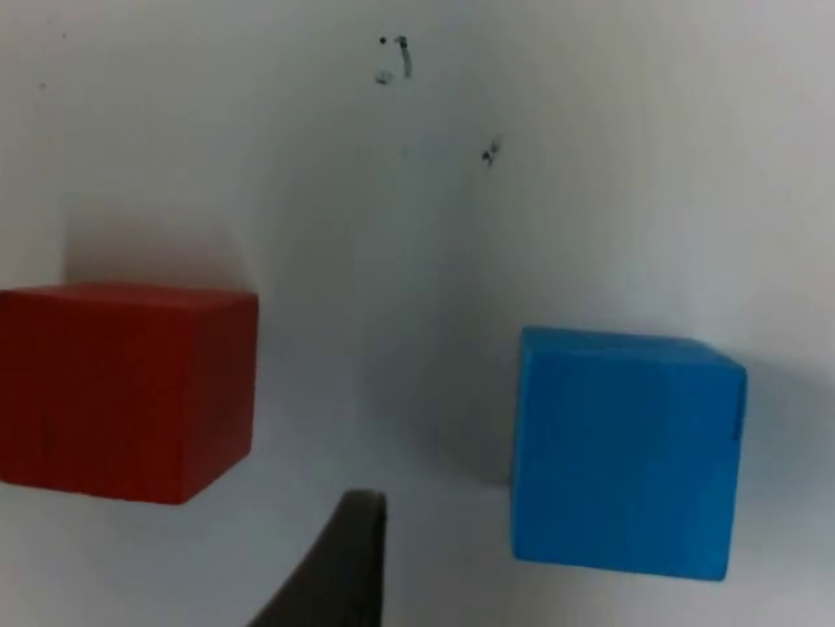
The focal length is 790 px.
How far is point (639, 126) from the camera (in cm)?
22.2
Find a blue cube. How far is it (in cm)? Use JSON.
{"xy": [626, 451], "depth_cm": 18.2}
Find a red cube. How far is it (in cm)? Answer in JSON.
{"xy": [124, 393], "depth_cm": 19.4}
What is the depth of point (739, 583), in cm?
23.1
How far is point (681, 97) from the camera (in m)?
0.220
